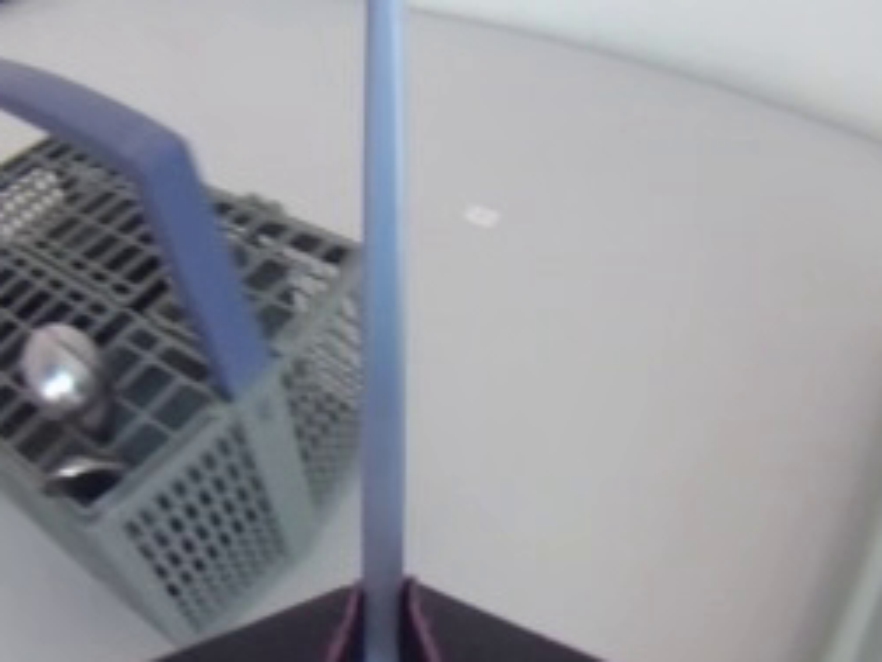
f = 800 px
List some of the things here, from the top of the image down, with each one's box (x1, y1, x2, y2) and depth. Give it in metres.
metal spoon: [21, 322, 112, 441], 0.244 m
metal spoon: [46, 452, 126, 504], 0.239 m

